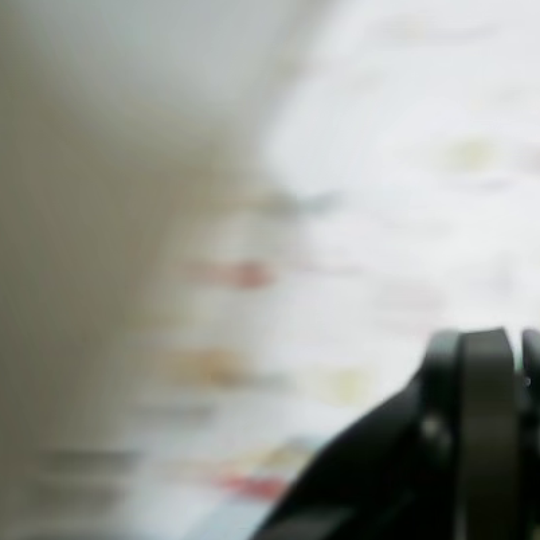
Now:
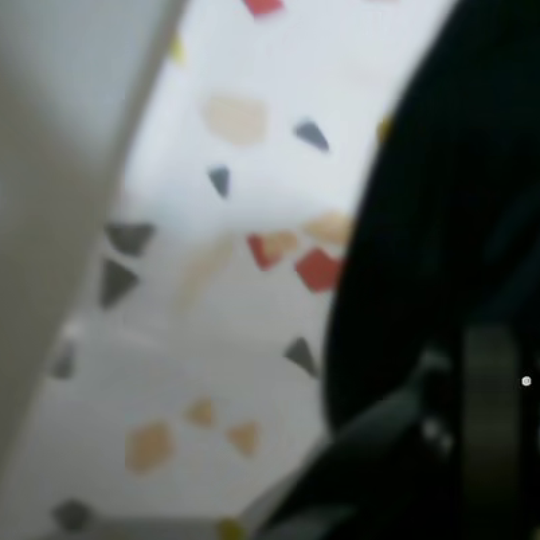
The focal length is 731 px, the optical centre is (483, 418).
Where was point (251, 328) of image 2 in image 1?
[130, 532]
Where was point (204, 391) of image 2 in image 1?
out of view
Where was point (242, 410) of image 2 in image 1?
out of view
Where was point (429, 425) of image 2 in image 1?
on the gripper
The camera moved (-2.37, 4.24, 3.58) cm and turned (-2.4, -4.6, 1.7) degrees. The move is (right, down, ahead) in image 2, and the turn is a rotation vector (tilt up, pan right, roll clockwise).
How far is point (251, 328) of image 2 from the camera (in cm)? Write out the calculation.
In image 1: (130, 532)
Lens distortion: small
Corrected for the turn = (130, 532) rotated by (2.4, 4.6, -1.7) degrees = (204, 507)
Shift in y = 507 - 328 = 179 px
Pixels from centre = 507 - 418 = 89 px
Depth = (focal length * move down - pixels from centre * move ahead) / shift = (731 * 4.24 - 89 * 3.58) / 179 = (3099.44 - 318.62) / 179 = 2780.82 / 179 = 15.5 cm
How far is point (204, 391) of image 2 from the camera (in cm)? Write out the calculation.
In image 1: out of view, so can't triangulate
Depth by eye: about 15.4 cm
